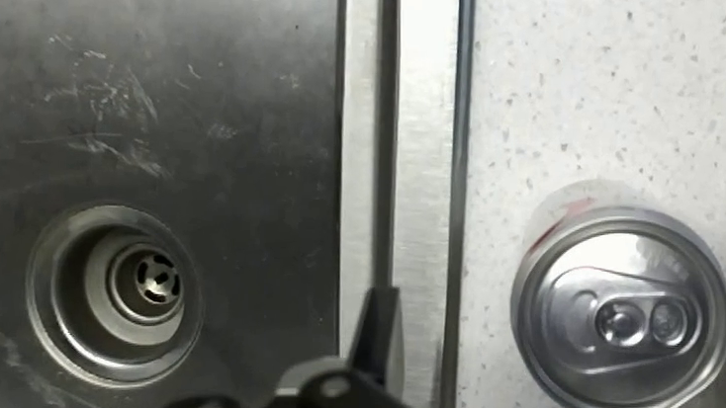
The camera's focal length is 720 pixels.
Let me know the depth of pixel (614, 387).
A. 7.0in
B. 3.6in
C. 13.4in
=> A
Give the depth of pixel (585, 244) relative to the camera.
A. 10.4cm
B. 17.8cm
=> B
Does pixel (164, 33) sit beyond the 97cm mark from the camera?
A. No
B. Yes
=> A
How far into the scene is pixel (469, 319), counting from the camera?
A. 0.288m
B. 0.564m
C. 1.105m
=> A
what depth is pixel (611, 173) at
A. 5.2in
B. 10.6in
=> B
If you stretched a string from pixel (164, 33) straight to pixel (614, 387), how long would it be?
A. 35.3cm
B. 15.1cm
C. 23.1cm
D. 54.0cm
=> A
